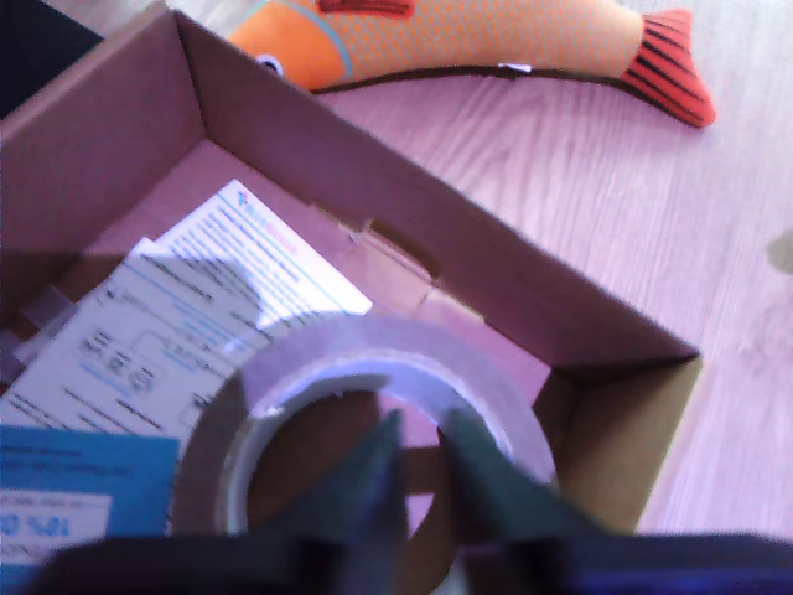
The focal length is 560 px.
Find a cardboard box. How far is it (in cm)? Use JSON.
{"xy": [164, 114], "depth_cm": 20.6}
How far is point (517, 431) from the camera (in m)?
0.161
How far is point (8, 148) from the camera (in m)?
0.159
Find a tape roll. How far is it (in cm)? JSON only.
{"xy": [403, 358], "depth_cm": 16.2}
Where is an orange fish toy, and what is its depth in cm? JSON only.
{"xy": [320, 44], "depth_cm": 22.6}
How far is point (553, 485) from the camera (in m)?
0.160
